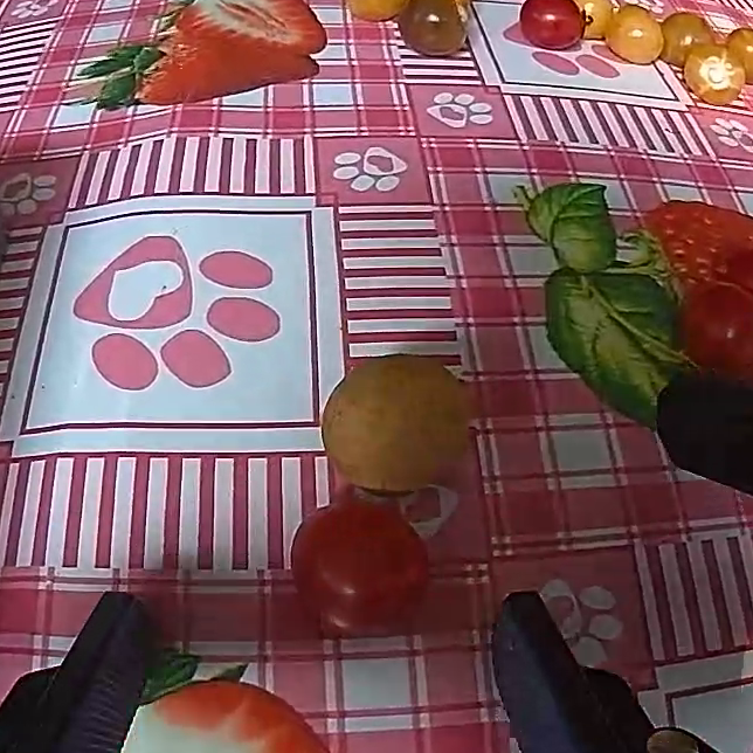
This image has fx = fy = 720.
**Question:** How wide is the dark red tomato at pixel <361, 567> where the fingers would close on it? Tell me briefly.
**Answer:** Roughly 22 millimetres.

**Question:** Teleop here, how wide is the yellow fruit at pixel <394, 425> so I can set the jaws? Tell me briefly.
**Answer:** Around 27 millimetres across.

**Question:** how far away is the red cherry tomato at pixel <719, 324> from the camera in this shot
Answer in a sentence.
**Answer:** Its depth is about 142 millimetres.

